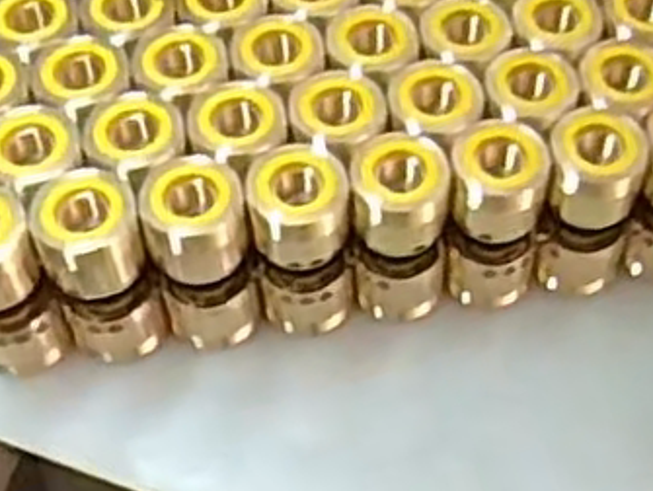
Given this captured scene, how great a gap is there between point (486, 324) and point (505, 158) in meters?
0.10

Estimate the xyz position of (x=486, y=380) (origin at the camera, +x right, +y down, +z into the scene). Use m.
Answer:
(0.071, 0.060, 0.524)

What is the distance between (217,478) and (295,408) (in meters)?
0.04

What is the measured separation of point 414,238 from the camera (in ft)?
1.62

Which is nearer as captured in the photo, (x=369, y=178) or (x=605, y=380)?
(x=369, y=178)

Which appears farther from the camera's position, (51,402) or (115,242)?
(51,402)

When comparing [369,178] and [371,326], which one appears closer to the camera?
[369,178]

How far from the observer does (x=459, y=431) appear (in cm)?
50.7

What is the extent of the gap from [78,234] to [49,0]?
0.12m

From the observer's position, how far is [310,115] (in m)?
0.50

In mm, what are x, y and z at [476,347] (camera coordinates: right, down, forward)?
(68, 46, 536)

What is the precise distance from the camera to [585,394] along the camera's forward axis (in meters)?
0.53

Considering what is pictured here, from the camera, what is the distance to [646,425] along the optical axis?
20.60 inches

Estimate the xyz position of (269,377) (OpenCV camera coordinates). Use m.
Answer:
(-0.025, 0.058, 0.531)

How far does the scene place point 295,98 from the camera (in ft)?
1.65

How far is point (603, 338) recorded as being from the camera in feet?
1.79

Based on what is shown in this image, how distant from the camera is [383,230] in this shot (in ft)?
1.63

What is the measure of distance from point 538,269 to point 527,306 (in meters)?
0.02

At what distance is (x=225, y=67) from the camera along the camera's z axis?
20.44 inches

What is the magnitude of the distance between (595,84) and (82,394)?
0.26 metres

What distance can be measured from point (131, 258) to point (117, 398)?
0.08 meters
